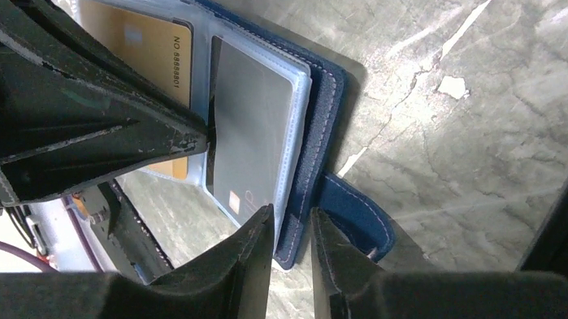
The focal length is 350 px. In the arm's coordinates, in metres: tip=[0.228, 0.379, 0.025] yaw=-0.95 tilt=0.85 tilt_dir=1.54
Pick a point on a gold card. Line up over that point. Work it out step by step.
Gold card: at (148, 40)
Going straight down, the gripper lands at: (300, 208)
Offset right in the picture ≈ -0.075 m
Offset up in the picture ≈ 0.067 m
Picture right, in the arm's axes = (cos(yaw), sin(yaw)) = (cos(-0.95), sin(-0.95)) = (0.582, -0.813)
Picture up, in the arm's axes = (-sin(yaw), cos(yaw)) = (0.813, 0.582)
Move = offset right × picture right + offset up × picture up = -0.075 × (0.582, -0.813) + 0.067 × (0.813, 0.582) = (0.011, 0.100) m
Goal = tip + move = (0.228, 0.379) + (0.011, 0.100) = (0.239, 0.479) m
Length of the move = √(0.011² + 0.100²) = 0.101 m
Lined up already (within 0.02 m)? 0.101 ≥ 0.02, so no
